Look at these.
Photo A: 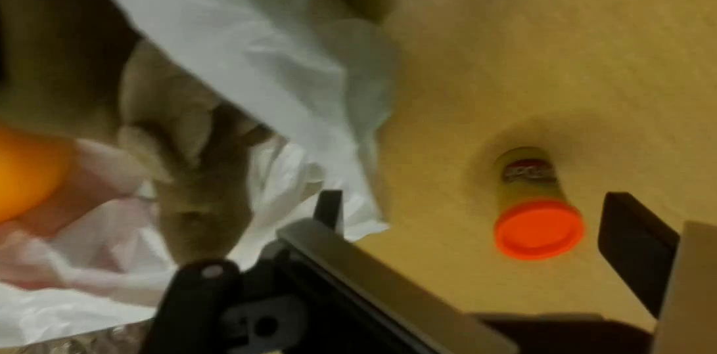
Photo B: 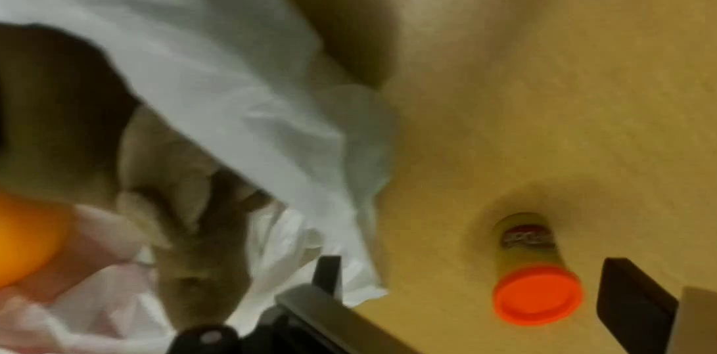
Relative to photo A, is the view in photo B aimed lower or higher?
Higher

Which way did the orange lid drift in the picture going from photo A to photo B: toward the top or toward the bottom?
Toward the bottom

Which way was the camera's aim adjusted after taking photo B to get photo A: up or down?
Down

